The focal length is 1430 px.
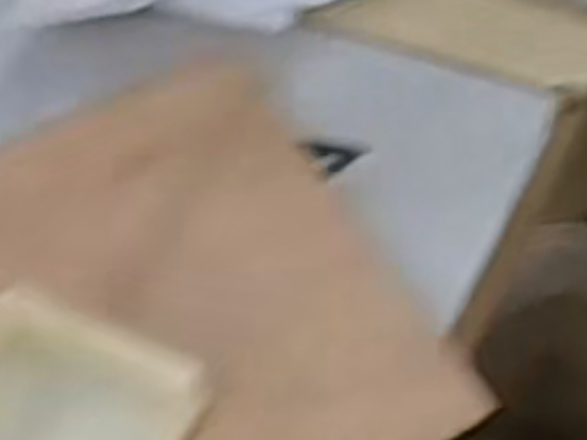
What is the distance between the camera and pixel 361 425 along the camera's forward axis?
42.9cm

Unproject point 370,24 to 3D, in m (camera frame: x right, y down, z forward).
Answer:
(0.028, -0.073, 0.527)

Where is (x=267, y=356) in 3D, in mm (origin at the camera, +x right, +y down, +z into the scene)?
(-8, 42, 447)

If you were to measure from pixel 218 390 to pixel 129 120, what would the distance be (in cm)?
12.0

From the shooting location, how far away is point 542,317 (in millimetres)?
1065

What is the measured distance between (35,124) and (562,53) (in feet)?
0.627

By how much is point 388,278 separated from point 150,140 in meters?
0.105

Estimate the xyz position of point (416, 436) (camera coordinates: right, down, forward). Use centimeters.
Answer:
(3.6, 6.4, 42.4)

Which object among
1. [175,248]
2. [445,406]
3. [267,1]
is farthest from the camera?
[267,1]

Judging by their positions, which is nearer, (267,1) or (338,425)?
(338,425)

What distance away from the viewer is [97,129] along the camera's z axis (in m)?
0.515

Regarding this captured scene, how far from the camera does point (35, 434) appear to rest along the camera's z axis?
1.419ft

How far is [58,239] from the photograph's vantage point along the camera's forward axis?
48.6 cm

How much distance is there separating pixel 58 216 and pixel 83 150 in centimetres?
2.9

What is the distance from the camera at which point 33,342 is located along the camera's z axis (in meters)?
0.450

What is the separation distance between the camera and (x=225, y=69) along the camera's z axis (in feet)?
1.717

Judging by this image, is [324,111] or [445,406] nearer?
[445,406]

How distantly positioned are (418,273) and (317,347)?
40mm

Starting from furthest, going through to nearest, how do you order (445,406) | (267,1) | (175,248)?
(267,1)
(175,248)
(445,406)

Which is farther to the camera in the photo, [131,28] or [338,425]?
[131,28]

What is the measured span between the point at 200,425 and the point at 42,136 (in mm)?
140

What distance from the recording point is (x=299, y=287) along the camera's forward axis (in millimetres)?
462

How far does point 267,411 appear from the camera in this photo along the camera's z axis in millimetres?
435
